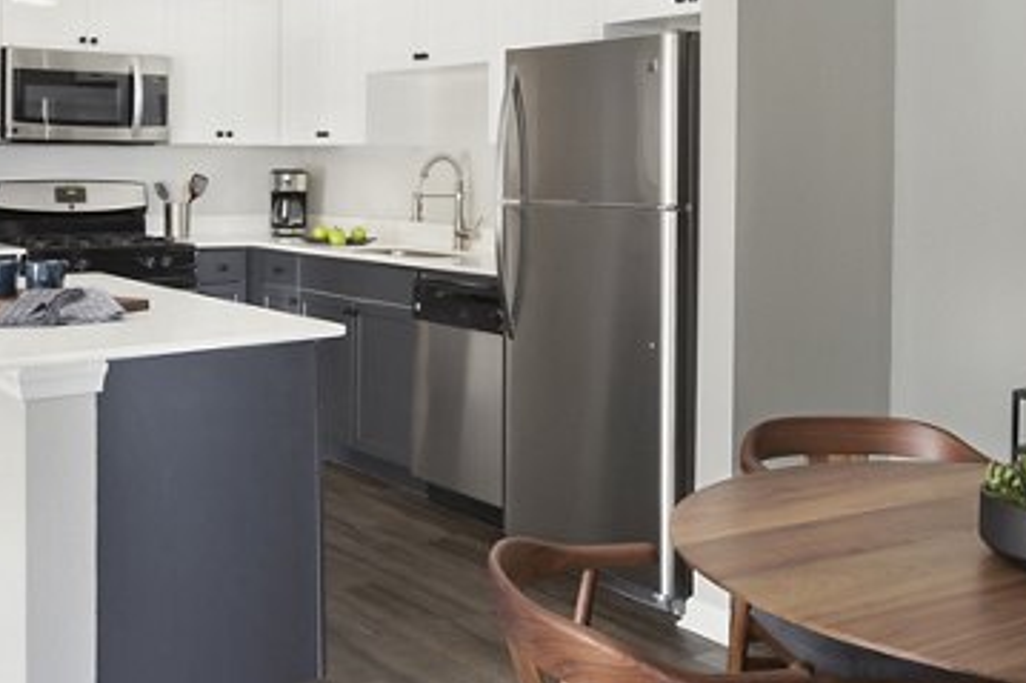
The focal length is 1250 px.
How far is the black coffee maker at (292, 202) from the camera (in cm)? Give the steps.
Edge pixels: (289, 167), (289, 236)
True span ≈ 35.7 cm
Apparent span = 236 - 167 = 69 px
Depth = focal length * true span / apparent span = 1250 * 35.7 / 69 = 646.7 cm
